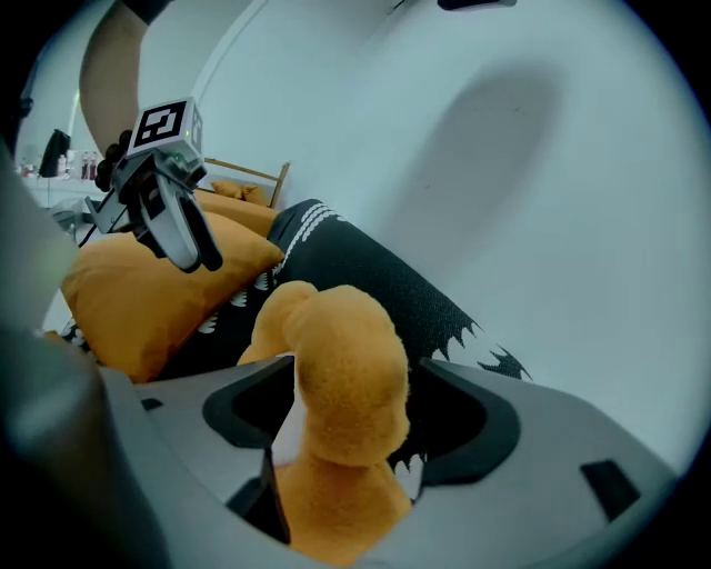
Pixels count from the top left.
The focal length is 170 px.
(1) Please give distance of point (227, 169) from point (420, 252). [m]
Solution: Estimated: 1.323 m.
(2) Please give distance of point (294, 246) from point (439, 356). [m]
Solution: Estimated: 0.488 m.
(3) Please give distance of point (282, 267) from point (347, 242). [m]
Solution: Estimated: 0.311 m.
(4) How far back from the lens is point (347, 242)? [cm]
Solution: About 32.2 cm.
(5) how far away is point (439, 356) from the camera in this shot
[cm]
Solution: I'd say 13.4 cm.
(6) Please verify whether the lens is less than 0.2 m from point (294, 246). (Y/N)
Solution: N
